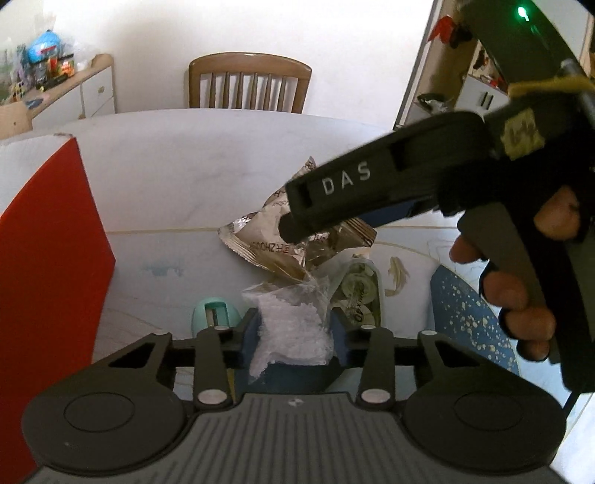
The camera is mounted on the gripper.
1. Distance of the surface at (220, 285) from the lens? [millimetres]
Roughly 196 millimetres.
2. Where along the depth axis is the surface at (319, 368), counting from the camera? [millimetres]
The depth is 162 millimetres.
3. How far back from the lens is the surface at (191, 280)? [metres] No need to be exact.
0.19 metres.
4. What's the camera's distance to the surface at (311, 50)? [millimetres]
Roughly 913 millimetres.
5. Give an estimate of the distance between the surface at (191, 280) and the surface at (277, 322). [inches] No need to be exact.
roughly 3 inches
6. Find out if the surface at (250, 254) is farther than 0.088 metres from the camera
yes
